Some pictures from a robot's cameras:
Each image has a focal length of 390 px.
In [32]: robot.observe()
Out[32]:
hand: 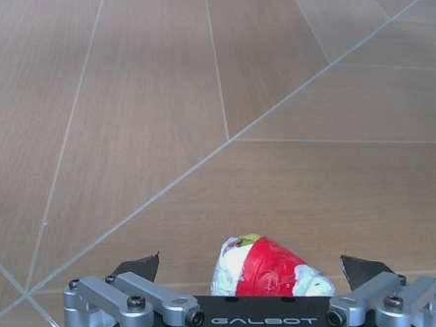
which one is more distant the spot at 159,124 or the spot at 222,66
spot at 222,66
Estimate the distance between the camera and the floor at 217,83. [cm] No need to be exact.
41
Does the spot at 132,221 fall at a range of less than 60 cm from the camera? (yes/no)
Yes
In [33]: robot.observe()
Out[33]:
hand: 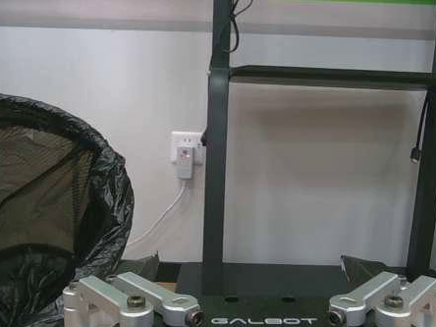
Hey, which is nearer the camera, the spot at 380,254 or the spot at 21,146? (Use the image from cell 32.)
spot at 380,254
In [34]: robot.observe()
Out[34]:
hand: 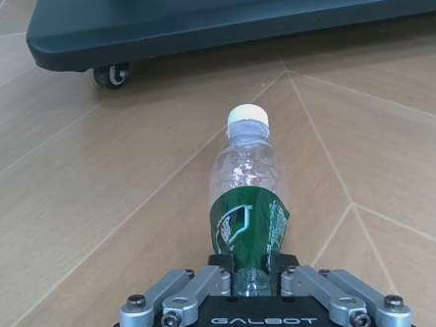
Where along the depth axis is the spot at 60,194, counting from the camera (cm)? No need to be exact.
33
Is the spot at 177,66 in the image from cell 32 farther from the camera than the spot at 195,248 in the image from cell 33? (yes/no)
No
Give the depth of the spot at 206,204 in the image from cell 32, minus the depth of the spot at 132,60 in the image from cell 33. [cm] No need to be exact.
-72
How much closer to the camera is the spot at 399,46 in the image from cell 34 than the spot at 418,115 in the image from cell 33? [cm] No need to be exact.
54
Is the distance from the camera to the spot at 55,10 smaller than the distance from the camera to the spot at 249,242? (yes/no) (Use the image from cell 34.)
No
